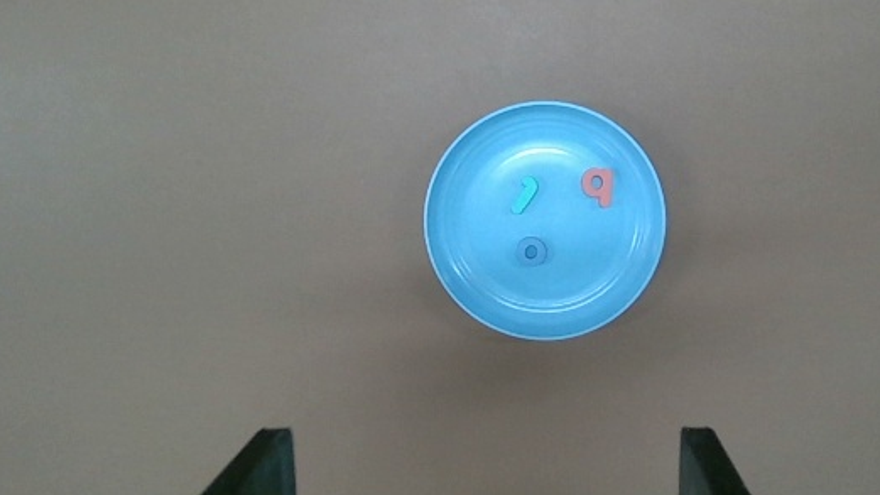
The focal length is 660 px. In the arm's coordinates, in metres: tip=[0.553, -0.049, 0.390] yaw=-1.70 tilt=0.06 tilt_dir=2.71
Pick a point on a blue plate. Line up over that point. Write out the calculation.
Blue plate: pixel (546, 196)
Going straight down, the gripper lands at: (526, 203)
Error right in the image ≈ 0.016 m
Error up in the image ≈ 0.005 m
Image right, in the arm's axes = (cos(yaw), sin(yaw)) = (cos(-1.70), sin(-1.70)) = (-0.129, -0.992)
Image up, in the arm's axes = (-sin(yaw), cos(yaw)) = (0.992, -0.129)
Move = error right · image right + error up · image up = 0.016 · (-0.129, -0.992) + 0.005 · (0.992, -0.129) = (0.003, -0.017) m
New position = tip + move = (0.553, -0.049) + (0.003, -0.017) = (0.556, -0.066) m
Length of the move = √(0.003² + (-0.017)²) = 0.017 m
Lined up before moving (within 0.02 m)? 0.017 < 0.02, so yes
